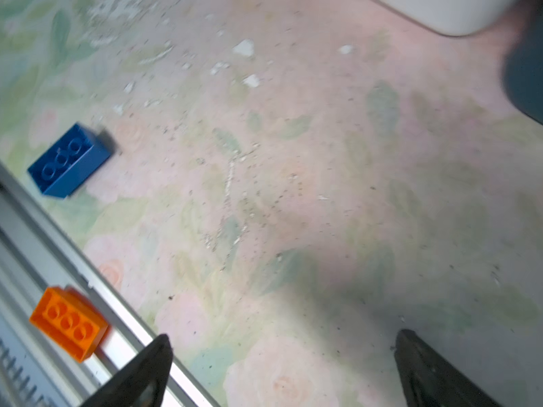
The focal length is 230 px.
Q: how far do my fingers have to go to hit the blue brick seen at x=68, y=163, each way
Roughly is fine.
A: left: 20 centimetres, up: 3 centimetres, forward: 15 centimetres
Q: The orange brick seen at x=66, y=318 within 60 centimetres of the fingers' ends?
A: yes
